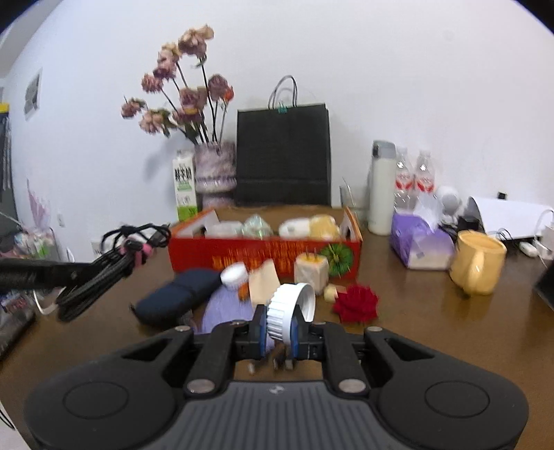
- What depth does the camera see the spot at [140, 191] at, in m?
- approximately 0.934 metres
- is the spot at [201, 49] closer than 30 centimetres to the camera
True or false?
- false
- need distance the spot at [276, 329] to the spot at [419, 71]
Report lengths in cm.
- approximately 78.3 centimetres
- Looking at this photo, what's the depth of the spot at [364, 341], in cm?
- approximately 8.6 centimetres
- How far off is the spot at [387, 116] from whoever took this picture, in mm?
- approximately 601 millimetres
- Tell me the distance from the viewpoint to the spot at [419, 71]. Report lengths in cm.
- approximately 51.6 centimetres
